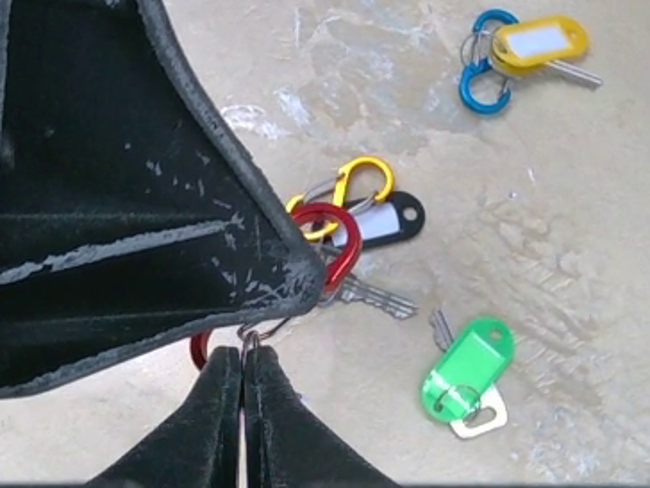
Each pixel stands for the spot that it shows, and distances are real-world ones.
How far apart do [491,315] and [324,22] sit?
0.152m

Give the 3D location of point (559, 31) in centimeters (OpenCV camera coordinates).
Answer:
(10.4, -9.4, 33.0)

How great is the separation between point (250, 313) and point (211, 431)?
0.051 meters

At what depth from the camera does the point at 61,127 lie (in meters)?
0.099

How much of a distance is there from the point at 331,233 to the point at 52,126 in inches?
7.98

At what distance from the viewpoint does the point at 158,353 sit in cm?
28.3

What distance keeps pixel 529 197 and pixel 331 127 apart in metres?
0.091

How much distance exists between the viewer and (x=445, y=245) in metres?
0.306

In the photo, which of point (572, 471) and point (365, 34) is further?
point (365, 34)

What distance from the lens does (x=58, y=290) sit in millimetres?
114

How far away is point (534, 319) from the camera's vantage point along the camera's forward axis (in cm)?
30.1

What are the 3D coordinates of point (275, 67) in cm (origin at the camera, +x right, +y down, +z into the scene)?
(-2.3, -8.0, 32.2)

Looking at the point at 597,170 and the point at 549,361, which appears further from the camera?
the point at 597,170

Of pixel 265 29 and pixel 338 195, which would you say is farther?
pixel 265 29

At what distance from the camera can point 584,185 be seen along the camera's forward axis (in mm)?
318

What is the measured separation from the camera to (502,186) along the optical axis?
0.315m

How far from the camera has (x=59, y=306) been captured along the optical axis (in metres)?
0.116

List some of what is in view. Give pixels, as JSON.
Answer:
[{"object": "small silver wire ring", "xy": [268, 328]}, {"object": "red clip", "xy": [333, 238]}]
